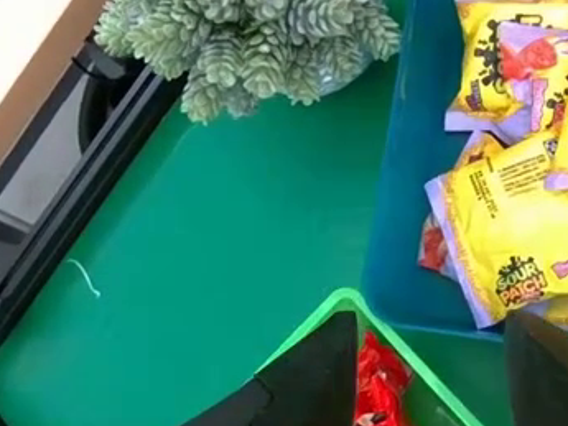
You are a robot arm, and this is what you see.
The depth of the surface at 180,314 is 34.0 cm.
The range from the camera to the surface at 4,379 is 38.9 cm.
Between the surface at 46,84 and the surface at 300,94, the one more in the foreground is the surface at 300,94.
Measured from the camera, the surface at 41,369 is 37.7 cm away.
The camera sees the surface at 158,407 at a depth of 32.9 cm.
